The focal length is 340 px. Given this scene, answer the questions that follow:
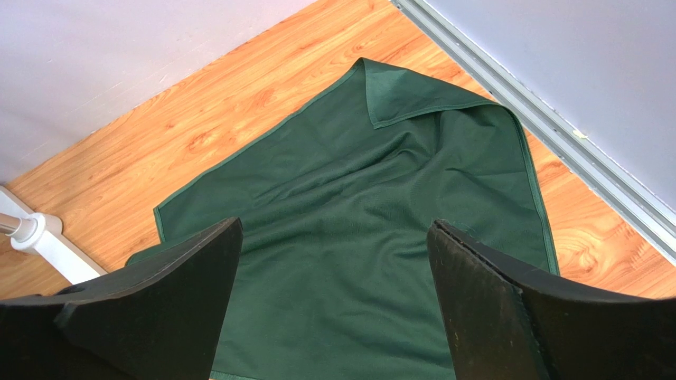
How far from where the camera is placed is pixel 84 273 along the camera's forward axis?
0.426m

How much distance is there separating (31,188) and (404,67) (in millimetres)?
630

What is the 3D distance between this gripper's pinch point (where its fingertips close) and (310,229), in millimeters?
242

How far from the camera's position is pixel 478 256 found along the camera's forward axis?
0.099 meters

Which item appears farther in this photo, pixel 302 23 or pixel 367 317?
pixel 302 23

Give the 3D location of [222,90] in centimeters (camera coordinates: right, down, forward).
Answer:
(-17.7, -15.7, 54.1)

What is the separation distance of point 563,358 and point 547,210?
0.319 meters

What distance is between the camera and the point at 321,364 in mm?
325

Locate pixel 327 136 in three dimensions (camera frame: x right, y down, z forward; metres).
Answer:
(-0.008, -0.067, 0.443)

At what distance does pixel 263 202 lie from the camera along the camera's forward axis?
424 millimetres

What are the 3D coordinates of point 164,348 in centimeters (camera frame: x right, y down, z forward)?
(-4.2, 4.0, 8.5)

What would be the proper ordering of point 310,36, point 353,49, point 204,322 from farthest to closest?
point 310,36 → point 353,49 → point 204,322

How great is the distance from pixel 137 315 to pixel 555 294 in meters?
0.087

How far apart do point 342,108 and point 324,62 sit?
0.325ft

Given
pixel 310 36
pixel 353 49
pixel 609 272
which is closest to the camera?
pixel 609 272

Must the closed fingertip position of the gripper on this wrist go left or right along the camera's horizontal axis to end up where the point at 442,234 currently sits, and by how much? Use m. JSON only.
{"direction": "right", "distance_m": 0.041}

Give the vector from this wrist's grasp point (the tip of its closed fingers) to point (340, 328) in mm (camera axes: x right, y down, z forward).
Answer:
(8, 120, 185)

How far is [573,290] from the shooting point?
0.071m

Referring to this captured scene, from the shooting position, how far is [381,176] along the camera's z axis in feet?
1.302

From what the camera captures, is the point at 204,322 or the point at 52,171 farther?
the point at 52,171

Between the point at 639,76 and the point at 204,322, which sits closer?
the point at 204,322

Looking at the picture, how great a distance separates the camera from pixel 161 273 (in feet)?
0.290

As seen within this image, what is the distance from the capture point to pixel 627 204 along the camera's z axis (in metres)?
0.315

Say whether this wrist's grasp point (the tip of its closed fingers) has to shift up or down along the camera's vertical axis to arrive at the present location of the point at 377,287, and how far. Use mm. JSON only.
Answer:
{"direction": "down", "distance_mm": 82}

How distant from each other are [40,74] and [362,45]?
1.517 ft

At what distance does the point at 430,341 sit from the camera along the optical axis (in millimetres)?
308

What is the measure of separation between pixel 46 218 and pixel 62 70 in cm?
21.5
